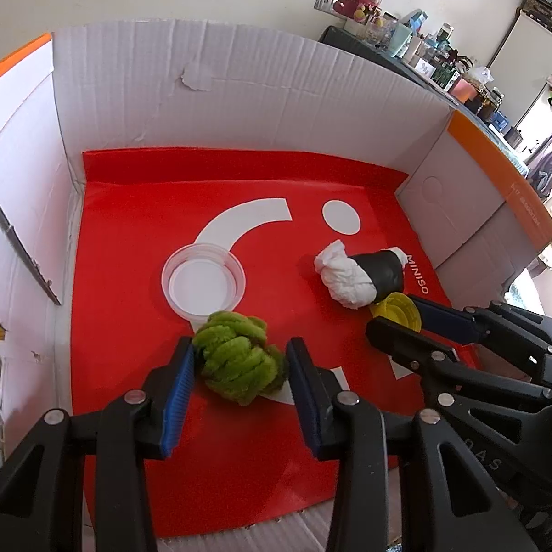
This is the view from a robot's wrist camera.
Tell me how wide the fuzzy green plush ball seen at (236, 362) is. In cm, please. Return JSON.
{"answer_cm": 3.0}

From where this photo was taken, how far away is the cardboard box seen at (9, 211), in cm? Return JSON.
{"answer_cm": 7.4}

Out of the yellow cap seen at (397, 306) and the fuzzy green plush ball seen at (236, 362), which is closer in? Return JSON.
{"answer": "fuzzy green plush ball"}

